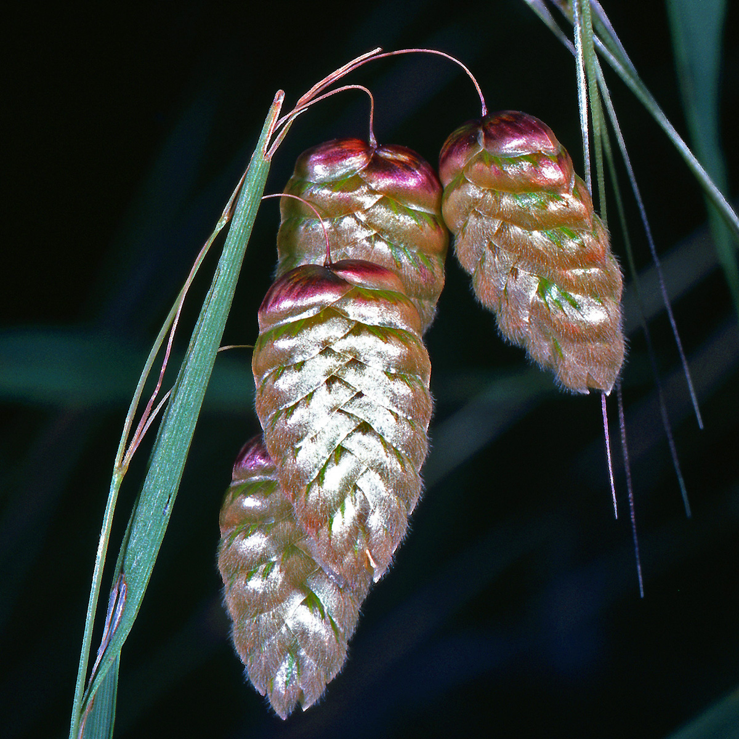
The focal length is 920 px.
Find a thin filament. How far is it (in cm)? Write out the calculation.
Location: (650, 241)
Endpoints: (598, 67), (686, 507)
Size in the image = √((686 - 598)² + (507 - 67)²) = 449 px
Physical size ≈ 2.4 cm
Distance from the camera = focal length × physical size / size in the image = 920 × 2.4 / 449 = 4.9 cm
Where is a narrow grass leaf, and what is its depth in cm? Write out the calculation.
Location: (183, 411)
Endpoints: (72, 734), (281, 92)
Size in the image = √((281 - 72)² + (734 - 92)²) = 675 px
Physical size ≈ 3.2 cm
Distance from the camera = focal length × physical size / size in the image = 920 × 3.2 / 675 = 4.4 cm
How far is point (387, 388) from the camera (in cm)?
4.2
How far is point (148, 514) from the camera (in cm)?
4.3
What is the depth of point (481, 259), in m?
0.048
